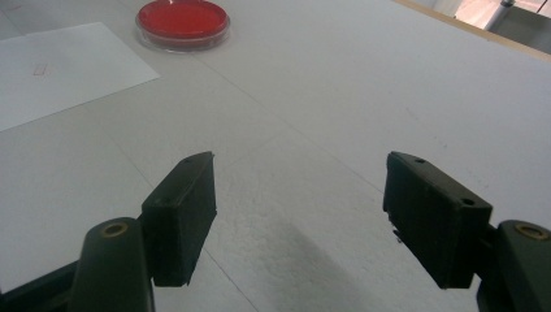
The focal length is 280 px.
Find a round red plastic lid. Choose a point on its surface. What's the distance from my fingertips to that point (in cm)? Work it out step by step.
Where the fingertips would meet: at (297, 172), depth ~ 11.2 cm
Round red plastic lid: at (191, 20), depth ~ 24.7 cm
Ahead = object depth - fingertip depth = 24.7 - 11.2 = 13.5 cm
Right of the fingertips ~ -8.2 cm
Down from the fingertips ~ -12.5 cm
Distance = sqrt(ahead**2 + right**2 + down**2) = sqrt(13.5**2 + (-8.2)**2 + (-12.5)**2) = 20.1 cm
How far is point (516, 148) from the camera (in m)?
0.201
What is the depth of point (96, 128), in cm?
16.8
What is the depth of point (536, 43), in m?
1.256
